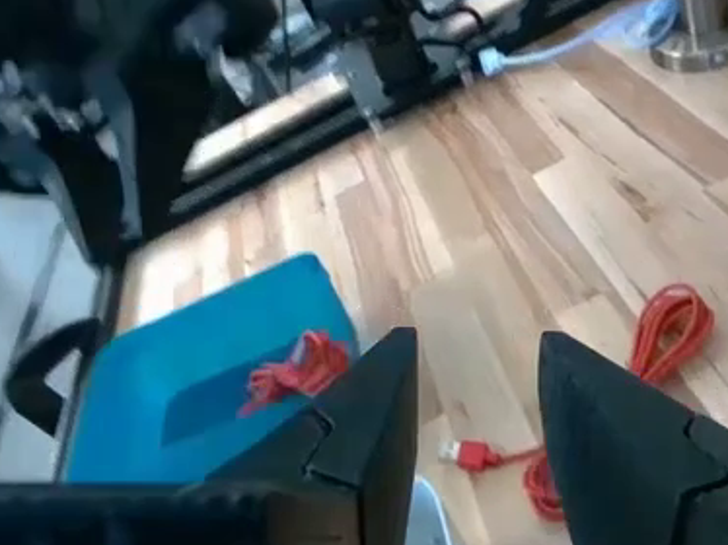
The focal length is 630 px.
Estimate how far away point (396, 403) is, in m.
0.078
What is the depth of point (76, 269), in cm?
273.7
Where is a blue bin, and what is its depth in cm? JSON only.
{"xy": [178, 398], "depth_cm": 50.1}
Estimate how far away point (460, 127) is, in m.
0.624
